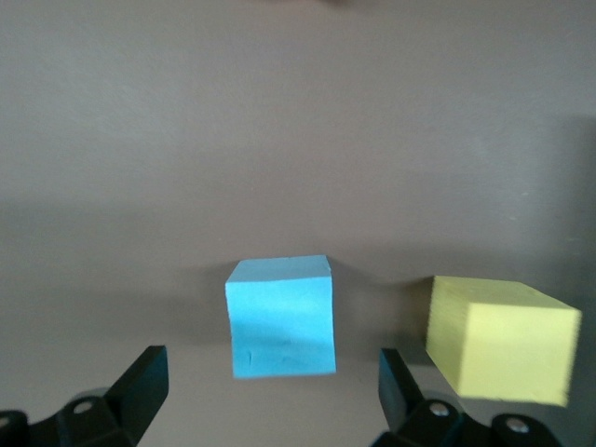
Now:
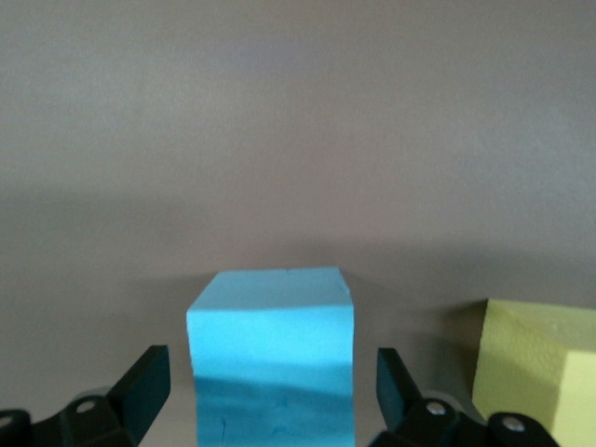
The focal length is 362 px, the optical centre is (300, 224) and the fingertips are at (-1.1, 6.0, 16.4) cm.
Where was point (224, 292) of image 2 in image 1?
[248, 271]
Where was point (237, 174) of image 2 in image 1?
[252, 190]
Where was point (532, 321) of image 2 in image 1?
[458, 288]
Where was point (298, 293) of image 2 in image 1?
[297, 271]
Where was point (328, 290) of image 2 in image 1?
[317, 268]
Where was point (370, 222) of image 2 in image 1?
[347, 222]
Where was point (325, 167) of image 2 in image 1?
[314, 183]
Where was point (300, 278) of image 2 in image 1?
[298, 262]
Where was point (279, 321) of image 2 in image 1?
[285, 288]
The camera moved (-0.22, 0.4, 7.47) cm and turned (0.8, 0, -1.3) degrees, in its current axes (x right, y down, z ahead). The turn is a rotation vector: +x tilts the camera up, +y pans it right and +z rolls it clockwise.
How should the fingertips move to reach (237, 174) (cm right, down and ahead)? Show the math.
Match in image 1: (252, 190)
Lens distortion: small
Without the rotation = (252, 190) rotated by (-0.8, 0, 1.3) degrees = (253, 194)
Disparity in y = 194 - 174 = 20 px
Pixels from centre = 194 - 224 = -30 px
Depth = (focal length × move down - pixels from centre × move ahead) / disparity = (362 × 0.4 - (-30) × 7.47) / 20 = (144.8 - (-224.1)) / 20 = 368.9 / 20 = 18.4 cm
Right of the camera = (x - centre x) × depth / focal length = (237 - 300) × 18.4 / 362 = -3.2 cm
Down from the camera = (y - centre y) × depth / focal length = (174 - 224) × 18.4 / 362 = -2.5 cm
From the fingertips = (right, down, depth) - fingertips = (-3.2, -2.5, 18.4) - (-1.1, 6.0, 16.4) = (-2.1, -8.5, 2.0) cm
Between the fingers? no
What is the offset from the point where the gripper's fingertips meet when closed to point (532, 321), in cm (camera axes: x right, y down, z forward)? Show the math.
Match in image 1: (458, 288)
Lens distortion: small
Without the rotation = (458, 288) rotated by (-0.8, 0, 1.3) degrees = (457, 297)
Disparity in x = 457 - 532 = -75 px
Pixels from centre = 457 - 300 = 157 px
Depth = (focal length × move right - pixels from centre × move ahead) / disparity = (362 × (-0.22) - 157 × 7.47) / (-75) = (-79.64 - 1172.79) / (-75) = -1252.43 / (-75) = 16.7 cm
Right of the camera ≈ 10.9 cm
Down from the camera ≈ 4.5 cm
From the fingertips = (right, down, depth) - fingertips = (10.9, 4.5, 16.7) - (-1.1, 6.0, 16.4) = (12.0, -1.5, 0.3) cm
Between the fingers? no
